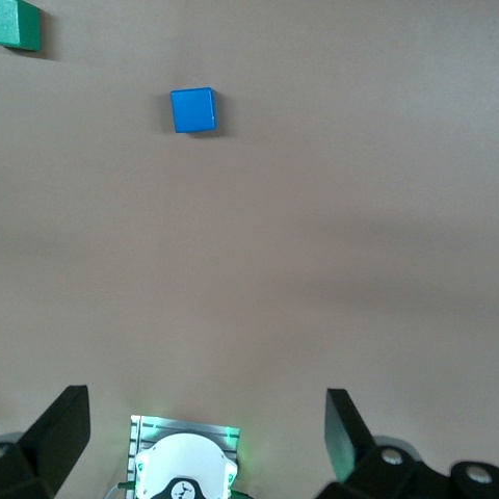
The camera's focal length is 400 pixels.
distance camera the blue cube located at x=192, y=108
48.1 centimeters

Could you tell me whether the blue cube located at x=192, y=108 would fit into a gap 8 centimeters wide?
yes

